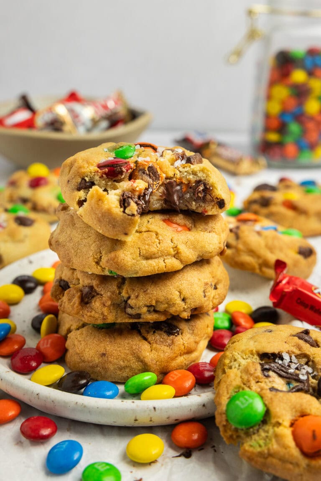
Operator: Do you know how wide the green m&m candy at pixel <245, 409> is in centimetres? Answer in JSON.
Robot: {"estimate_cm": 1.4}
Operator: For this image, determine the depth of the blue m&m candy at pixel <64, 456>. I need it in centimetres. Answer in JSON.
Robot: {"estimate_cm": 26.8}
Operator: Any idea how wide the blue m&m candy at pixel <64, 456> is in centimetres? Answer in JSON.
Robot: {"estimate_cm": 1.4}
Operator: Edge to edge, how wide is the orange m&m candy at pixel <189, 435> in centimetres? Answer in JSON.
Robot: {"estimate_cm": 1.3}
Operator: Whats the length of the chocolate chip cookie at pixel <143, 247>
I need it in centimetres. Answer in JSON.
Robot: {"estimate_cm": 6.8}
